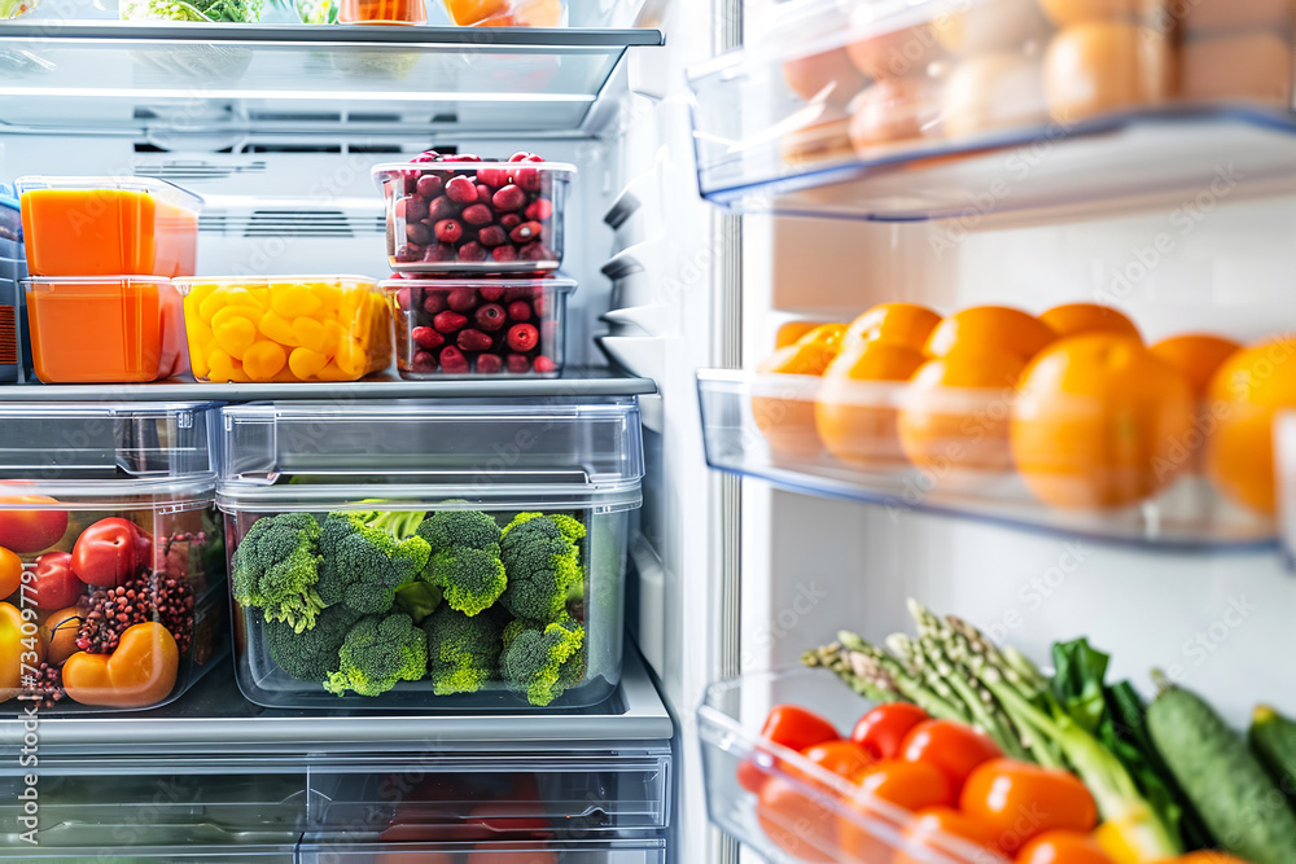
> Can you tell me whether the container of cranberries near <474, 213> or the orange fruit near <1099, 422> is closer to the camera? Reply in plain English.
The closer one is the orange fruit.
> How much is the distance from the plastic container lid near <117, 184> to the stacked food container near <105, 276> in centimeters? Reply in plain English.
About 6.8 cm, straight-line.
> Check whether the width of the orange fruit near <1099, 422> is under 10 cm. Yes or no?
yes
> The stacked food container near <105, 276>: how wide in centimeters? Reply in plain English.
The stacked food container near <105, 276>: about 11.9 cm.
